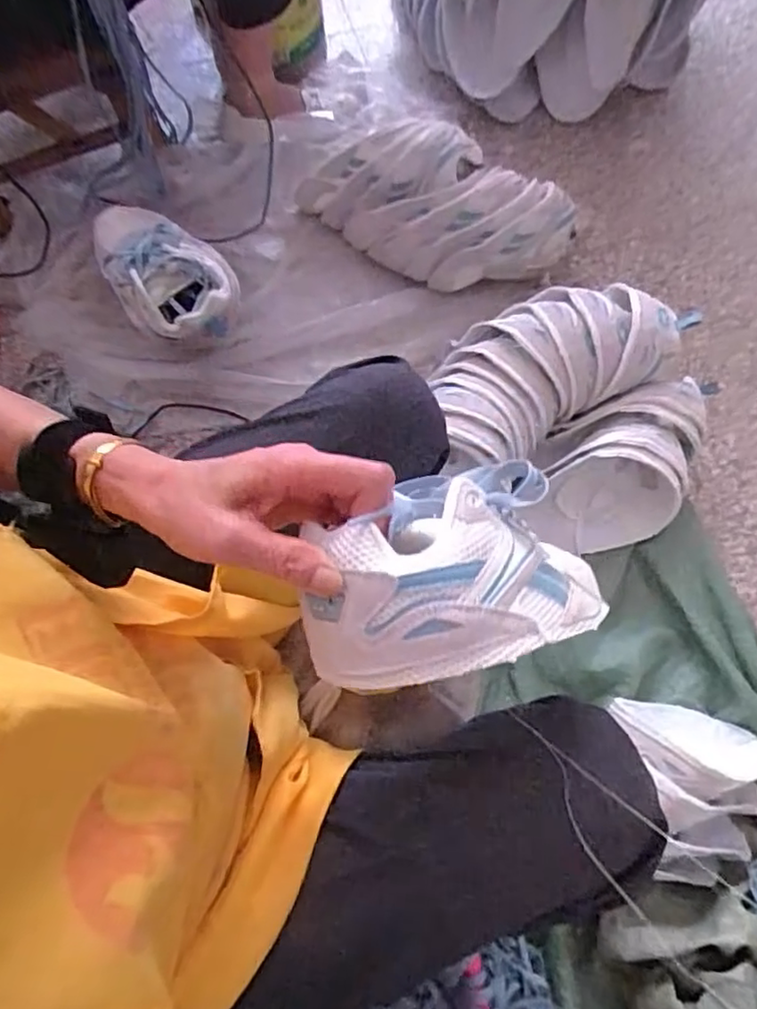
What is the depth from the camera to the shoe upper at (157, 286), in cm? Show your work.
Edge pixels: (93, 235), (233, 324)
Actual size across the line of sight: about 21.9 cm
Size in pixels = sqrt((233 - 93)^2 + (324 - 235)^2) = 166 px
Focal length: about 630 px
Distance = focal length * actual size / size in pixels = 630 * 21.9 / 166 = 83.1 cm
